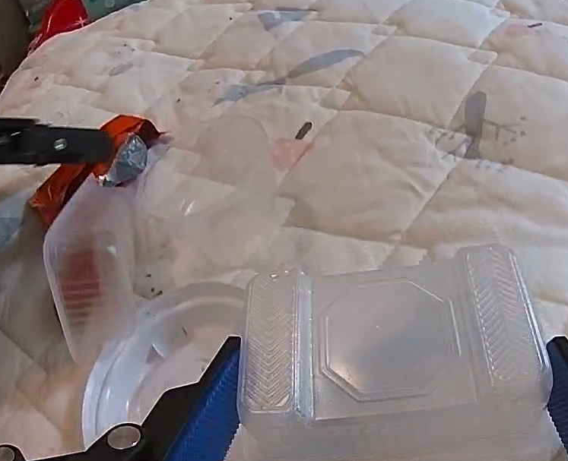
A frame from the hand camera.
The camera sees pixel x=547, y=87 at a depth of 0.227 m.
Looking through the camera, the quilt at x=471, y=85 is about 0.243 m away.
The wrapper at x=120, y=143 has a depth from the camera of 0.265 m.
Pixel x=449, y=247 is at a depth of 0.180 m.
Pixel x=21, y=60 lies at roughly 1.445 m from the camera.
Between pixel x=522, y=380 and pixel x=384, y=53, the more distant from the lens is pixel x=384, y=53.
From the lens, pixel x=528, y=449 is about 0.112 m away.
